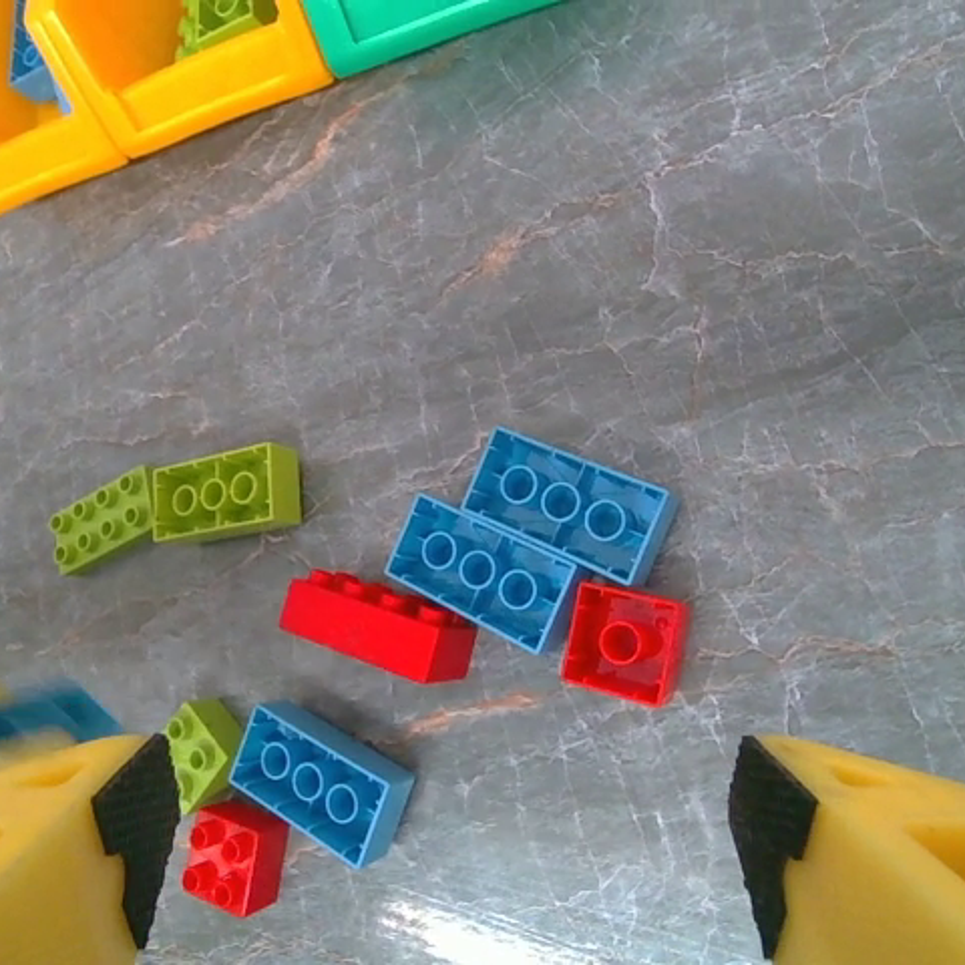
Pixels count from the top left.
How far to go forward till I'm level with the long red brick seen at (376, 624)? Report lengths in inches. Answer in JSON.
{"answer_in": 5.9}
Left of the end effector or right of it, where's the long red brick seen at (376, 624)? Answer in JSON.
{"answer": "left"}
